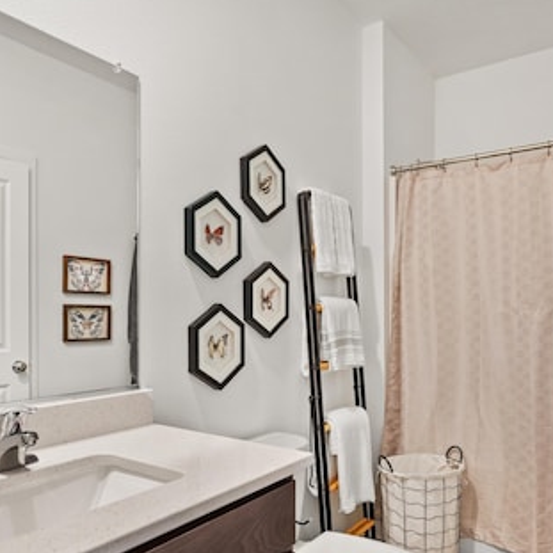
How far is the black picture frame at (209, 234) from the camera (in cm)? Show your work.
Endpoints: (213, 190), (213, 278)
Actual span ≈ 27.4 cm
Span in the image = 278 − 190 = 88 px
Focal length ≈ 550 px
Depth = focal length × actual span ÷ span in the image = 550 × 27.4 ÷ 88 = 171.2 cm
